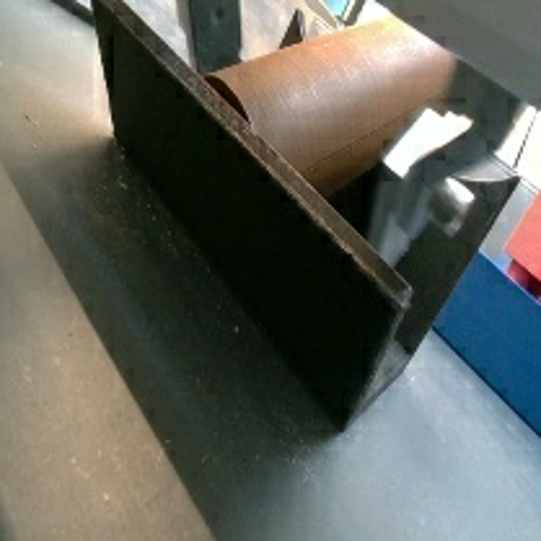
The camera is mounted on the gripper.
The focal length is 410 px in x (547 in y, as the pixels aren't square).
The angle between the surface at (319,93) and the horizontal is 42 deg.
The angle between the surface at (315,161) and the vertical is 25 deg.
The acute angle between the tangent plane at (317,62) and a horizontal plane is 32 deg.
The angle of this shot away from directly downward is 71 deg.
